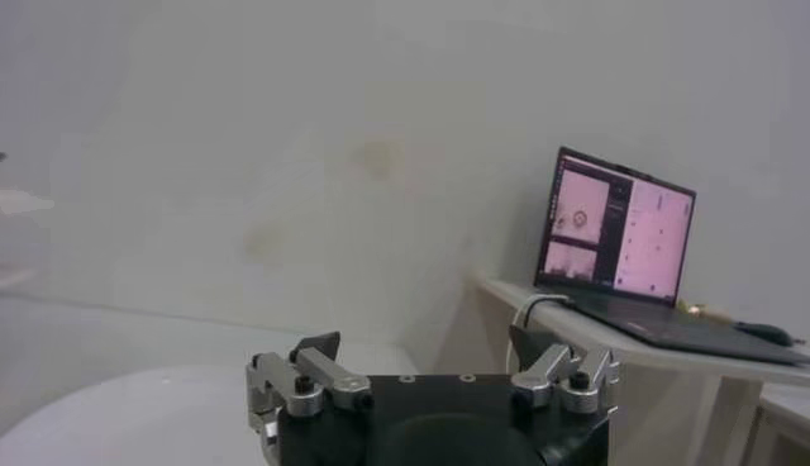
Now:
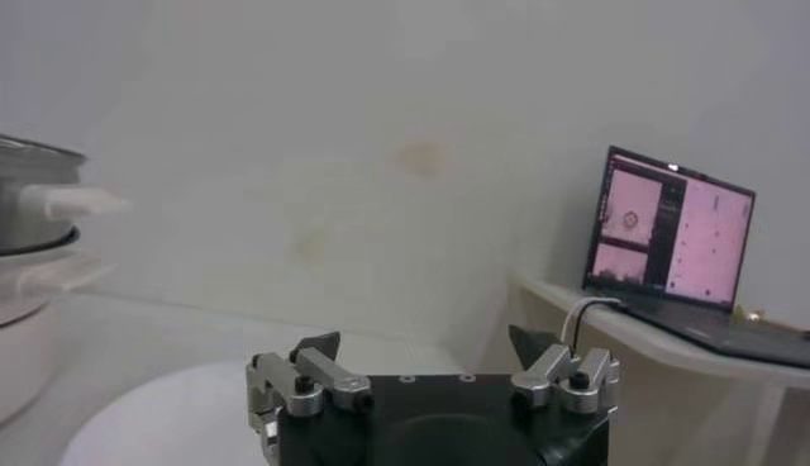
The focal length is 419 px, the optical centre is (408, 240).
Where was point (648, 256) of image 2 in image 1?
[597, 253]
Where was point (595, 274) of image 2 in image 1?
[546, 271]
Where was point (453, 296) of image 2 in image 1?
[410, 296]
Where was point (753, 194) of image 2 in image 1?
[694, 194]
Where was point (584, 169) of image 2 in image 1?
[536, 169]
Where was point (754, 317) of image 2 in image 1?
[695, 310]
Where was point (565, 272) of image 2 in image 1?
[517, 270]
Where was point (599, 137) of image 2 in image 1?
[551, 138]
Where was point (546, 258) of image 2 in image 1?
[501, 257]
